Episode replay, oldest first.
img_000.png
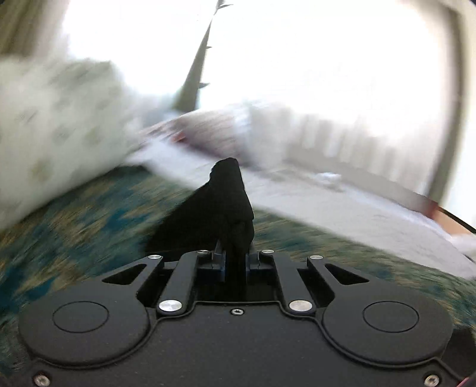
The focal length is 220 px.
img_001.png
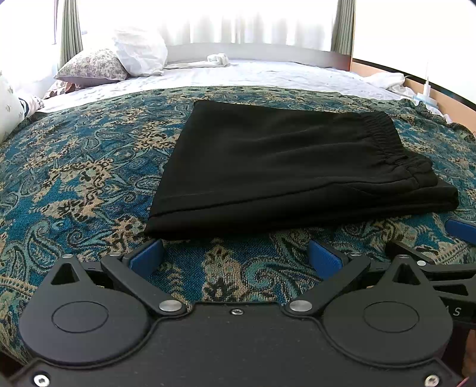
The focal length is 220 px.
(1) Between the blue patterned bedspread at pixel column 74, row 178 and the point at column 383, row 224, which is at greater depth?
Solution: the blue patterned bedspread at pixel column 74, row 178
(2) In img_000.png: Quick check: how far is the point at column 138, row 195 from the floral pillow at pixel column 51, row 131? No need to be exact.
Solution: 0.24 m
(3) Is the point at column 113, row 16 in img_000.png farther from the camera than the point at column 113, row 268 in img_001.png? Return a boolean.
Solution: true
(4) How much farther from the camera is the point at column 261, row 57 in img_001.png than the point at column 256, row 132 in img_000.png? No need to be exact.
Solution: 0.51 m
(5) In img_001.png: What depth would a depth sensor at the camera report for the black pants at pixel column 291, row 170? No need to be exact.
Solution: 0.21 m
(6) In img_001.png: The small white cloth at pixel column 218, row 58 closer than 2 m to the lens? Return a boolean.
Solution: true
